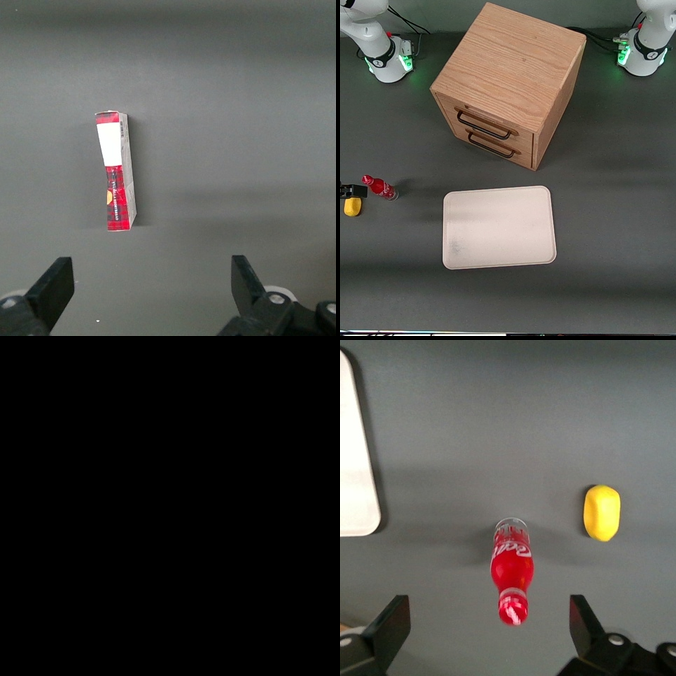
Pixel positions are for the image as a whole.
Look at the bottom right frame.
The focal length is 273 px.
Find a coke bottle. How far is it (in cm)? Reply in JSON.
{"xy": [512, 571], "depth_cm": 28.6}
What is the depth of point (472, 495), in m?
0.40
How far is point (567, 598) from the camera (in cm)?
45.9
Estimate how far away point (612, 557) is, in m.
0.43
